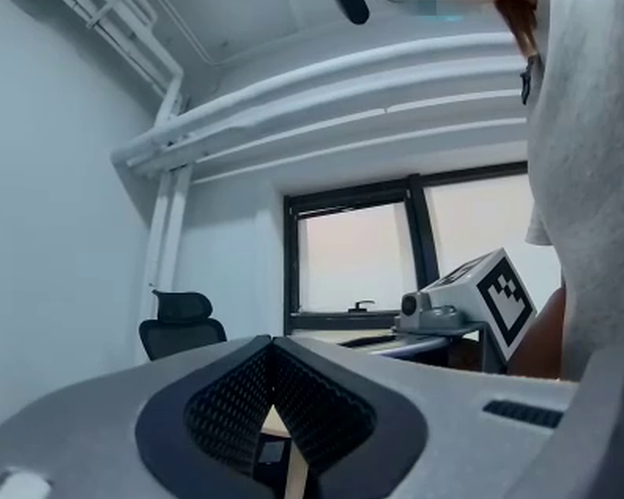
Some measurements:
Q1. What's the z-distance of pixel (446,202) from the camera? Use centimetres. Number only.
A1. 154.1

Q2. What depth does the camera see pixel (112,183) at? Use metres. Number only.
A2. 1.369

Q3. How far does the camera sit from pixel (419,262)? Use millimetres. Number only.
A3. 1484

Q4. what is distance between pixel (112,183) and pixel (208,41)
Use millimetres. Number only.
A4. 1656

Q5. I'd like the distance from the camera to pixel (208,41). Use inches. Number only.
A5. 63.7

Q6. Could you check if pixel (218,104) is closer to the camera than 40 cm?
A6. no

